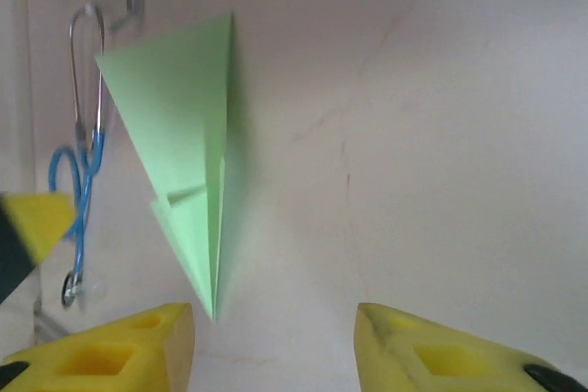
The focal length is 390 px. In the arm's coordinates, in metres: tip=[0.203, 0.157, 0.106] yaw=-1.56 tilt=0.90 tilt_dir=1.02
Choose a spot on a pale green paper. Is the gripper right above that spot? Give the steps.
Pale green paper: at (166, 83)
Where the gripper would land: (445, 260)
Gap right in the picture ≈ -0.159 m
Gap up in the picture ≈ 0.092 m
Picture right, in the arm's axes = (cos(yaw), sin(yaw)) = (cos(-1.56), sin(-1.56)) = (0.011, -1.000)
Picture up, in the arm's axes = (-sin(yaw), cos(yaw)) = (1.000, 0.011)
Move = gap right * picture right + gap up * picture up = -0.159 * (0.011, -1.000) + 0.092 * (1.000, 0.011) = (0.090, 0.160) m
New position = tip + move = (0.203, 0.157) + (0.090, 0.160) = (0.293, 0.317) m
Distance to move = sqrt(0.090^2 + 0.160^2) = 0.184 m
Lined up (within 0.02 m)? 0.184 >= 0.02, so no
